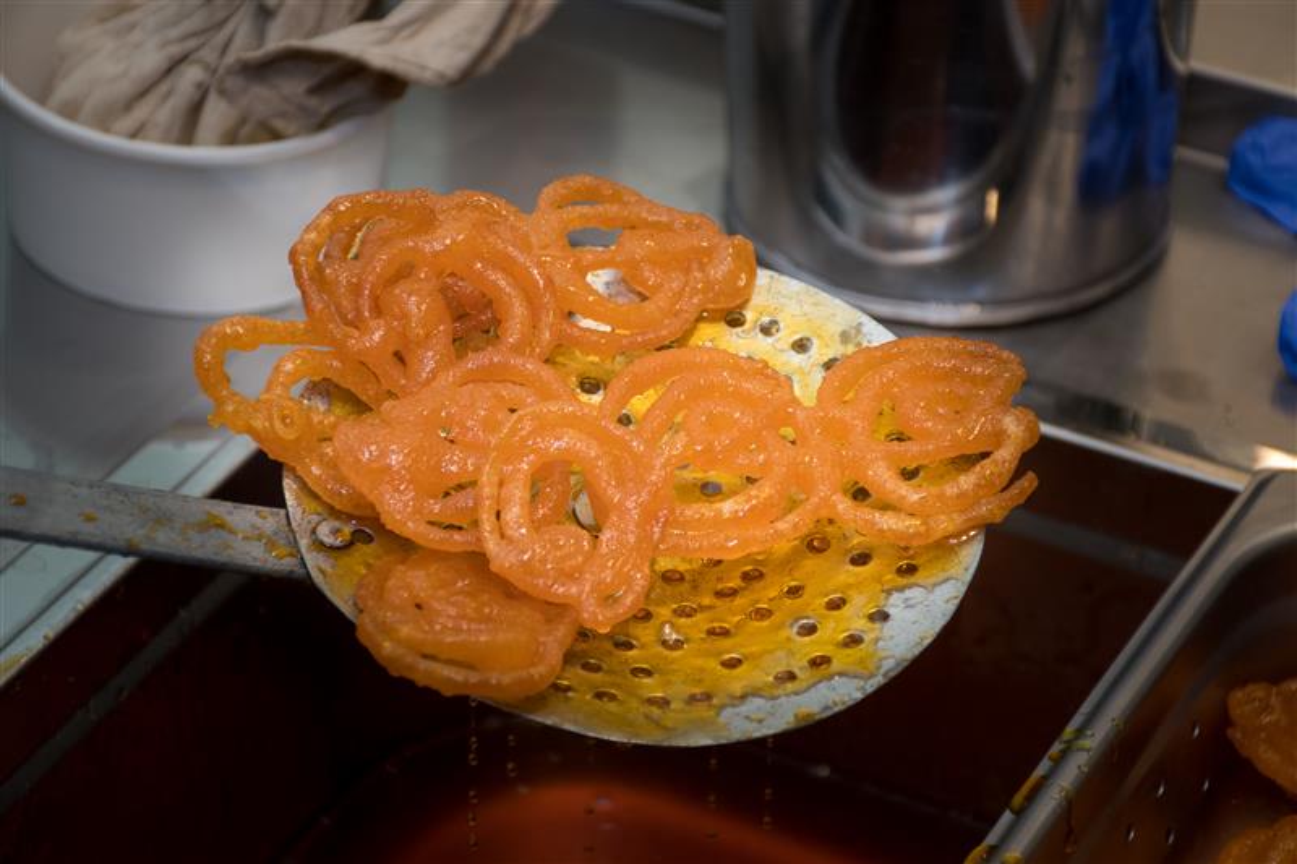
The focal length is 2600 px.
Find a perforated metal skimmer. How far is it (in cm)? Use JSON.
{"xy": [722, 607], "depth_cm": 70.6}
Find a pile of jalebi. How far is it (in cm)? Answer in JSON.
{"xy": [552, 449], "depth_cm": 69.2}
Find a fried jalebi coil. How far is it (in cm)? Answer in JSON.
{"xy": [420, 279], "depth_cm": 73.1}
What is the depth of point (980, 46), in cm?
82.0
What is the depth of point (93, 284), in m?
0.895
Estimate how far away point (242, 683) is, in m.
0.840
